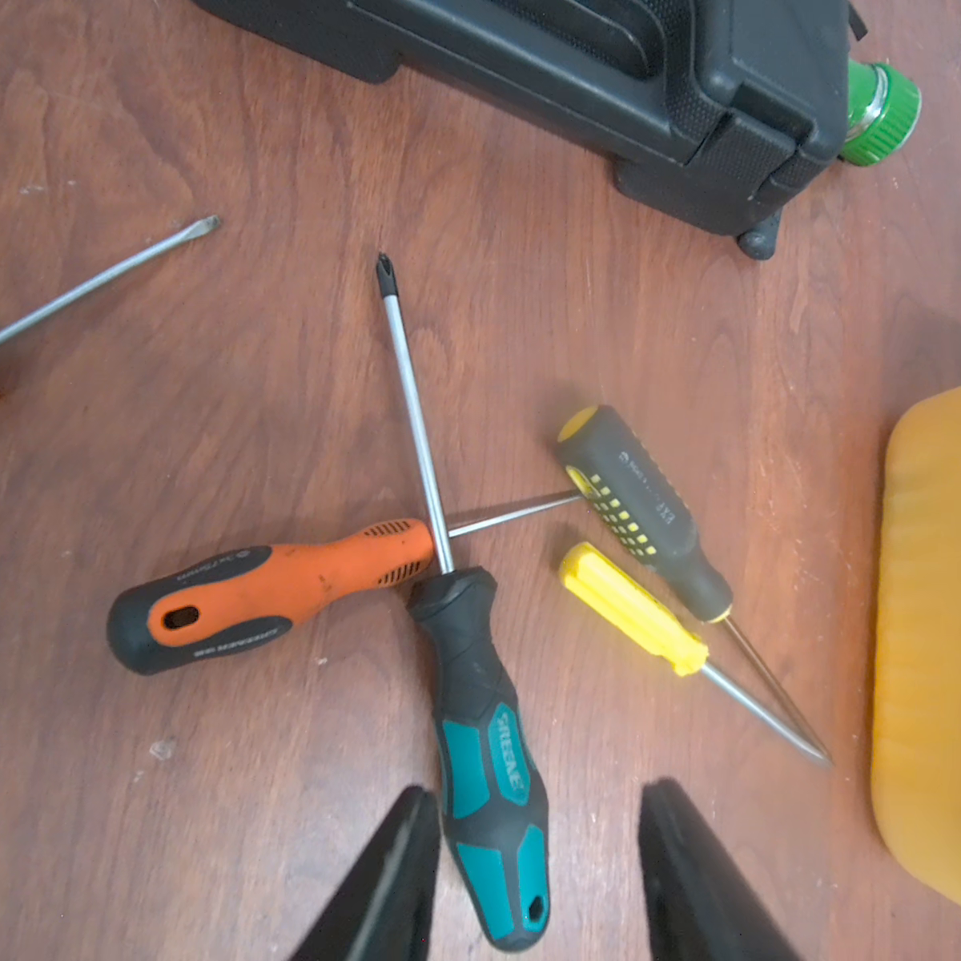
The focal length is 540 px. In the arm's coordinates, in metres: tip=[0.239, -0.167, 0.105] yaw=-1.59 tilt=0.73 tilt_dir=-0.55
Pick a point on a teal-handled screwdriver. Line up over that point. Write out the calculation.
Teal-handled screwdriver: pixel (495, 789)
Going straight down, the gripper lands at: (444, 710)
Offset right in the image ≈ 0.013 m
Offset up in the image ≈ -0.021 m
Image right, in the arm's axes = (cos(yaw), sin(yaw)) = (cos(-1.59), sin(-1.59)) = (-0.019, -1.000)
Image up, in the arm's axes = (-sin(yaw), cos(yaw)) = (1.000, -0.019)
Move = offset right · image right + offset up · image up = 0.013 · (-0.019, -1.000) + (-0.021) · (1.000, -0.019) = (-0.021, -0.013) m
New position = tip + move = (0.239, -0.167) + (-0.021, -0.013) = (0.218, -0.180) m
Distance to move = √((-0.021)² + (-0.013)²) = 0.025 m
Lined up before moving (within 0.02 m)? 0.025 ≥ 0.02, so no
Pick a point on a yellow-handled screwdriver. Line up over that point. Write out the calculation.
Yellow-handled screwdriver: pixel (601, 585)
Going straight down, the gripper lands at: (444, 710)
Offset right in the image ≈ 0.057 m
Offset up in the image ≈ 0.034 m
Image right, in the arm's axes = (cos(yaw), sin(yaw)) = (cos(-1.59), sin(-1.59)) = (-0.019, -1.000)
Image up, in the arm's axes = (-sin(yaw), cos(yaw)) = (1.000, -0.019)
Move = offset right · image right + offset up · image up = 0.057 · (-0.019, -1.000) + 0.034 · (1.000, -0.019) = (0.033, -0.058) m
New position = tip + move = (0.239, -0.167) + (0.033, -0.058) = (0.272, -0.225) m
Distance to move = √(0.033² + (-0.058)²) = 0.067 m
Lined up before moving (within 0.02 m)? 0.067 ≥ 0.02, so no
